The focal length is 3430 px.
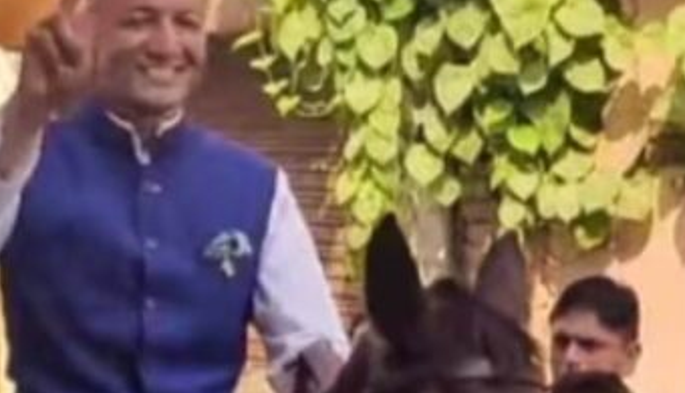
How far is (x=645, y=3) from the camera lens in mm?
12263

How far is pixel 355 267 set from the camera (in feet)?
42.5

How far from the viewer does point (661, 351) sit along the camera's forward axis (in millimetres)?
12227

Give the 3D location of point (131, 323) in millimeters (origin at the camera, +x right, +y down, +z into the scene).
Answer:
(-354, 214, 5781)

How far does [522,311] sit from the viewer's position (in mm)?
5232

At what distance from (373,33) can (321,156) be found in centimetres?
132

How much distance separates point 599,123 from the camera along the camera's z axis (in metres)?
12.2

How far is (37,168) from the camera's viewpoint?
19.0ft

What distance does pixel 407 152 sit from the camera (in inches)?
491

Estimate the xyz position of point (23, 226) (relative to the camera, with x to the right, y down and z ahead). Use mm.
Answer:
(-533, 51, 5761)

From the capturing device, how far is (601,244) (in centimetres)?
1227

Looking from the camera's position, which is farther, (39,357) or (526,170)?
(526,170)

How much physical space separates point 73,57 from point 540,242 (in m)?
6.94

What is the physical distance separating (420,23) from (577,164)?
781mm

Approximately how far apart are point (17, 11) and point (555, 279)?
3.21 metres

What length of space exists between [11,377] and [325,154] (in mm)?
7749

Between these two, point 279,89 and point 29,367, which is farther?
point 279,89

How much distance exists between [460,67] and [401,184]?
612 mm

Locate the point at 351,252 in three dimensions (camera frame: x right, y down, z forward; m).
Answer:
(0.03, 0.21, 13.02)

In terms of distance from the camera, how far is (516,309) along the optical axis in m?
5.19

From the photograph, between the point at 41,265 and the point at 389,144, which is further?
the point at 389,144
